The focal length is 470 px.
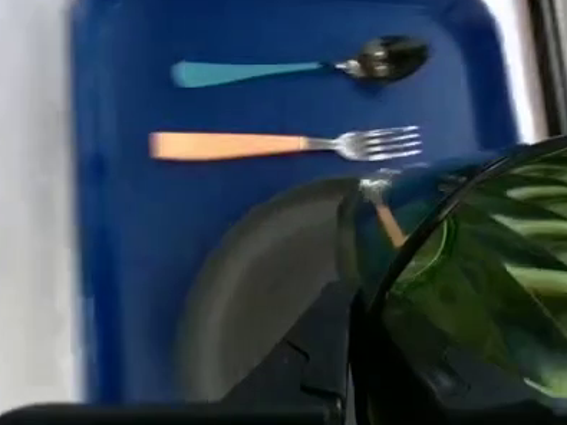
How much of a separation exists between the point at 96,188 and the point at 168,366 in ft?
0.436

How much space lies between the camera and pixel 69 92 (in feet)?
1.161

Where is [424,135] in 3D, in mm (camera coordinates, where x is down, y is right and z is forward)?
(-68, 125, 407)

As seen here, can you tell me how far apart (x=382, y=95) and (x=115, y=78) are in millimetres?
215

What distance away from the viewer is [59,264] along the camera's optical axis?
0.331m

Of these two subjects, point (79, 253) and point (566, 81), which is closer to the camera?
point (79, 253)

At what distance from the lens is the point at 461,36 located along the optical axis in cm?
43.3

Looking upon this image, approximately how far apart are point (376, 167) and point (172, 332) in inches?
8.14

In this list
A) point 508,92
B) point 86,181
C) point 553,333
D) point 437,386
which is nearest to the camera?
point 437,386

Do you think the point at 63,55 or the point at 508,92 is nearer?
the point at 63,55

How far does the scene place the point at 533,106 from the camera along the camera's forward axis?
0.440 m

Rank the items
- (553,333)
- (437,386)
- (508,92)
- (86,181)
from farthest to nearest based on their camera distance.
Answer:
(508,92) > (86,181) > (553,333) > (437,386)

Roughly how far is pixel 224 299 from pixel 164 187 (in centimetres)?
9.5

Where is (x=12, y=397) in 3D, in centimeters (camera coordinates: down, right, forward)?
(12.0, -17.5, 31.0)

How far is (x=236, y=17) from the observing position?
39.0 centimetres

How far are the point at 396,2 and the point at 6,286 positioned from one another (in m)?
0.388

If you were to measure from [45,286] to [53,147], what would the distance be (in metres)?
0.098

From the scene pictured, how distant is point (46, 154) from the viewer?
1.126 ft

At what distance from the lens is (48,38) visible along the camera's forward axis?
1.175 ft

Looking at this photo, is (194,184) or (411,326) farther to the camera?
(194,184)

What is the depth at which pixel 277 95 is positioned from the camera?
38.5cm

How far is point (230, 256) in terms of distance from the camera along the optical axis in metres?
0.320

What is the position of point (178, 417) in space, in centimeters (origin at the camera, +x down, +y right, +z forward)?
(1.6, -0.8, 3.6)
